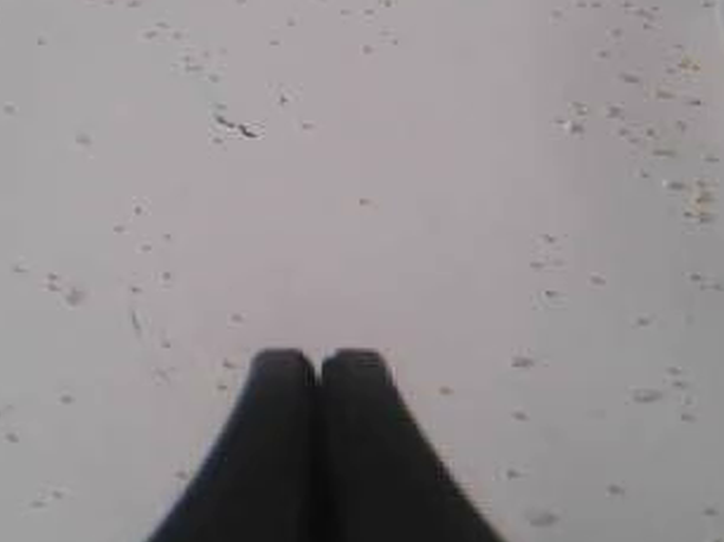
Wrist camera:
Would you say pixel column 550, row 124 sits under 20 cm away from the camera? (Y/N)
N
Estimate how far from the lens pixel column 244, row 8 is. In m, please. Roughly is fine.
0.35
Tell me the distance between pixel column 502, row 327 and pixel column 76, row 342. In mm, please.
100
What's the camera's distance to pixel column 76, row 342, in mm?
274
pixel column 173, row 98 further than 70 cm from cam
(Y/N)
N
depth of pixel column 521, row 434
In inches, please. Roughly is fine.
10
